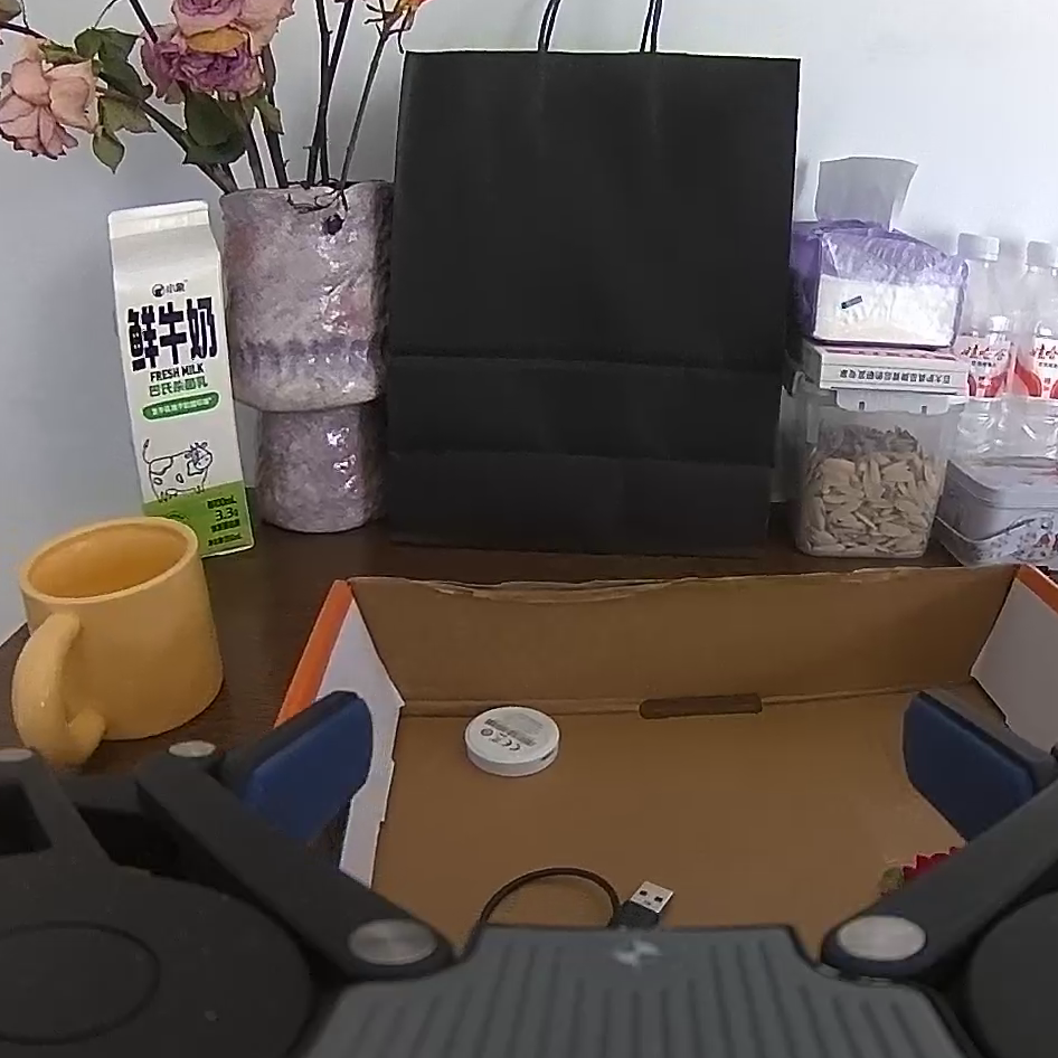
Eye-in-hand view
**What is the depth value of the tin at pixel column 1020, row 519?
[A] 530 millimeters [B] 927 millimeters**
[A]

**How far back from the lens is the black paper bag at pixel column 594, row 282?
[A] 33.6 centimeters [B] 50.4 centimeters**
[B]

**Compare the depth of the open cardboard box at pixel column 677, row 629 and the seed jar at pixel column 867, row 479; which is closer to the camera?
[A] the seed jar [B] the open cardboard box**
[B]

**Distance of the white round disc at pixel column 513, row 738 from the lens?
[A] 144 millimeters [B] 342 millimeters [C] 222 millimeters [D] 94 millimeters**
[B]

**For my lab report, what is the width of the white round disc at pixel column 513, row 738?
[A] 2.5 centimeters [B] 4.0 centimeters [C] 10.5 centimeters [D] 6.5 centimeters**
[B]

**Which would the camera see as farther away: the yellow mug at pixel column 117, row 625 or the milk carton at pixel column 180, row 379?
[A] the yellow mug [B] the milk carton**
[B]

